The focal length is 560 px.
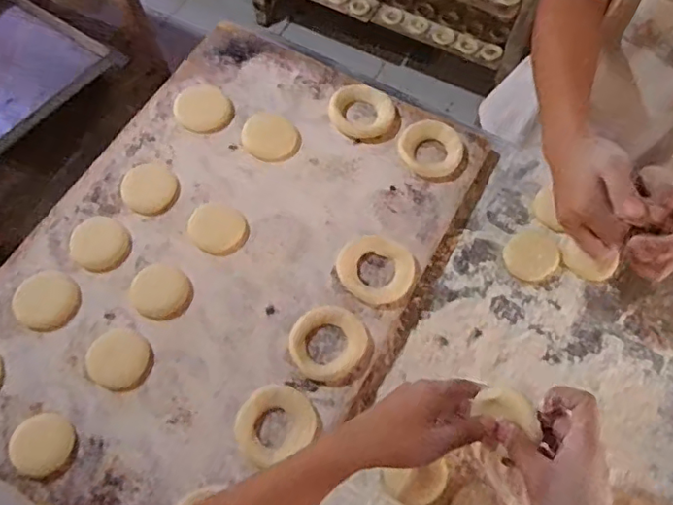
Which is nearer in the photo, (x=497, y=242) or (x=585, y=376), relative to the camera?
(x=585, y=376)

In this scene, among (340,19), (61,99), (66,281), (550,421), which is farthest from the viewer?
(340,19)

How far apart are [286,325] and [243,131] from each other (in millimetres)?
269

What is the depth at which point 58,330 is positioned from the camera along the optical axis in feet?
2.051

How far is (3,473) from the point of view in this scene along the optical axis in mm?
579

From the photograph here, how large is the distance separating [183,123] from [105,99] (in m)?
1.175

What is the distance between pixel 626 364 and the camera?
62.3cm

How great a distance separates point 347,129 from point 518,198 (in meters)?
0.240

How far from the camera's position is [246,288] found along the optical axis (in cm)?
64.7

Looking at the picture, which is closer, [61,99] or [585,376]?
[585,376]

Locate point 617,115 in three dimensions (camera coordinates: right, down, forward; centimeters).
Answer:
(39.5, -19.3, 77.5)

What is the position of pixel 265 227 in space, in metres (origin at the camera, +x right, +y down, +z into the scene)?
(-0.085, -0.030, 0.681)

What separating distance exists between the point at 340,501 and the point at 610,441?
291mm

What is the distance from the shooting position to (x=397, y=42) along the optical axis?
6.674ft

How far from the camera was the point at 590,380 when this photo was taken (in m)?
0.615

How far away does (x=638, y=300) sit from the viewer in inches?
25.74

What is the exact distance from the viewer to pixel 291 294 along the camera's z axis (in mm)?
642

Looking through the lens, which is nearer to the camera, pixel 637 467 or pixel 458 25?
pixel 637 467

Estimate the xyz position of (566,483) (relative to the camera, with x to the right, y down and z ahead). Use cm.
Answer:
(18.3, 18.3, 43.9)

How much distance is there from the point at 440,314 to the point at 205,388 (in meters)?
0.277

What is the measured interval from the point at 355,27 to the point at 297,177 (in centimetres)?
154.8

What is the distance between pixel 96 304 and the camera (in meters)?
0.638

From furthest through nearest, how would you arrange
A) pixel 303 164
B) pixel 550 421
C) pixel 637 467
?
pixel 303 164 → pixel 637 467 → pixel 550 421
